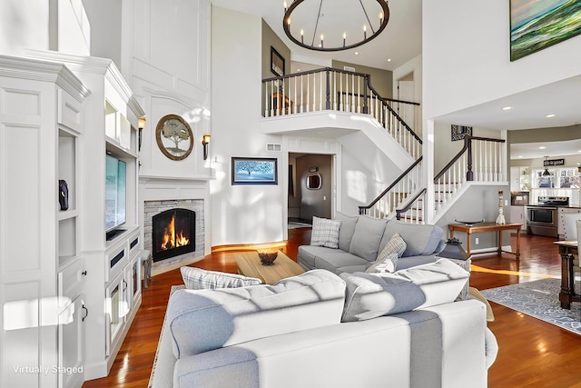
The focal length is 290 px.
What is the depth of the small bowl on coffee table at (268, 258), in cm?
347.1
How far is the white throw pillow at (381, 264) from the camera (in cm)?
209.6
